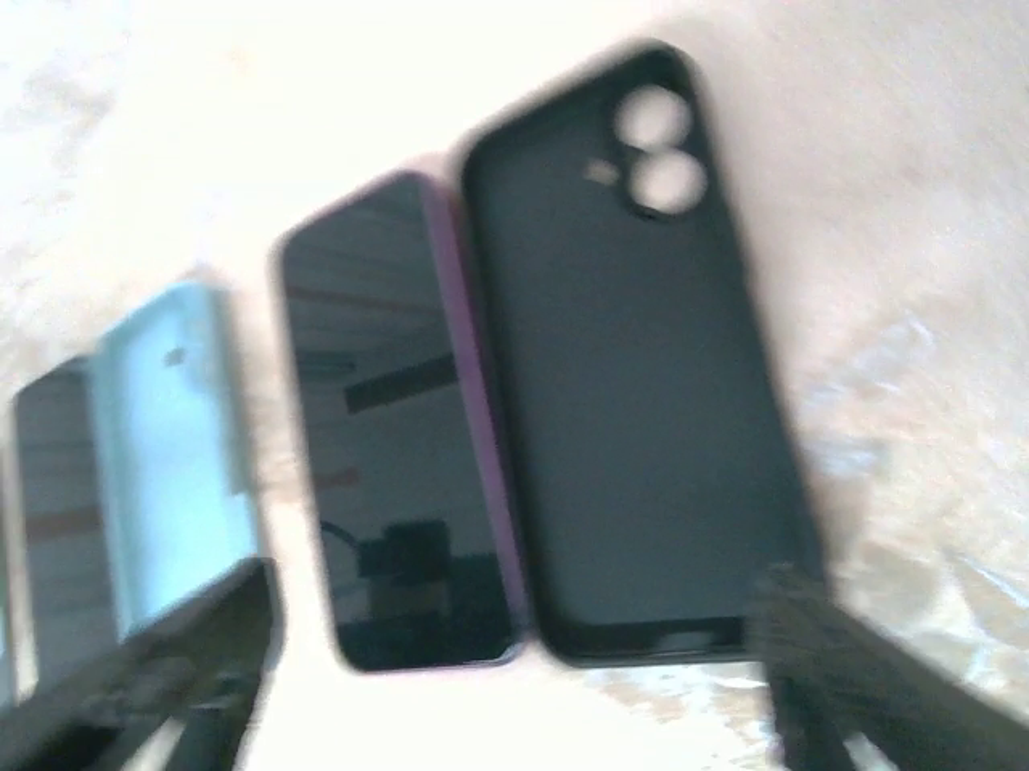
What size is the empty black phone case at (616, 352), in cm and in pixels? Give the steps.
Actual size ≈ 15.5 cm
Opposite edges: (548, 99), (700, 660)
Size in pixels = √((700 - 548)² + (660 - 99)²) = 581 px
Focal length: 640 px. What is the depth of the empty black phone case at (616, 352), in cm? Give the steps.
Distance from the camera = focal length × actual size / size in pixels = 640 × 15.5 / 581 = 17.1 cm
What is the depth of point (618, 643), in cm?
15.7
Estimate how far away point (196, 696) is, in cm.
7.7
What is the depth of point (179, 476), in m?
0.247
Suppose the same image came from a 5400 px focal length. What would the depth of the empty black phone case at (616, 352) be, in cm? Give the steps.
Distance from the camera = focal length × actual size / size in pixels = 5400 × 15.5 / 581 = 144.1 cm
